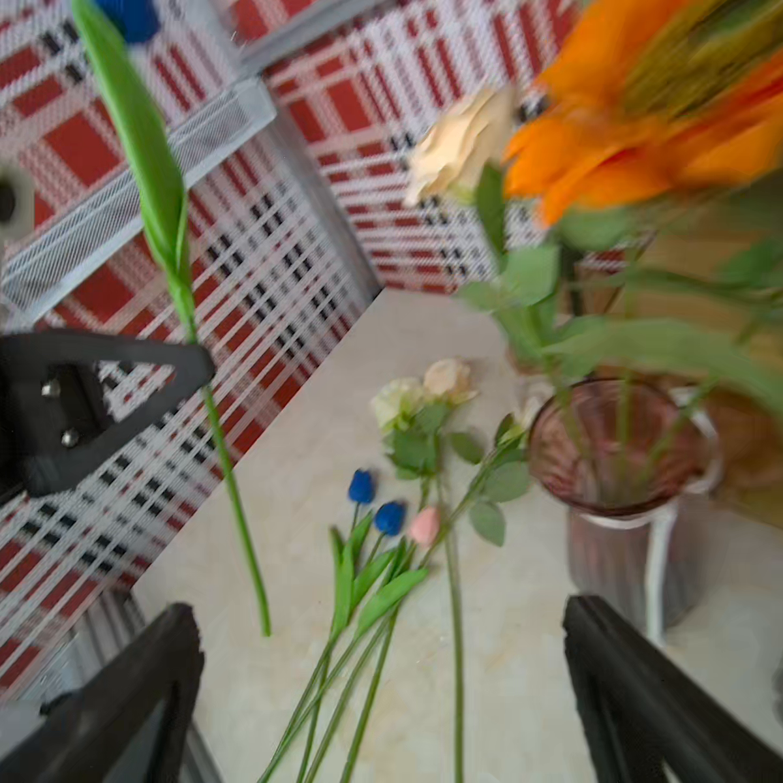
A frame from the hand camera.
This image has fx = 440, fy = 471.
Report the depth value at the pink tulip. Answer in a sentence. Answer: As far as I can tell, the pink tulip is 521 millimeters from the camera.
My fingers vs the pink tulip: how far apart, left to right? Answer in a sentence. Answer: I need to move sideways to line up with the pink tulip, and the move is 51 millimeters right.
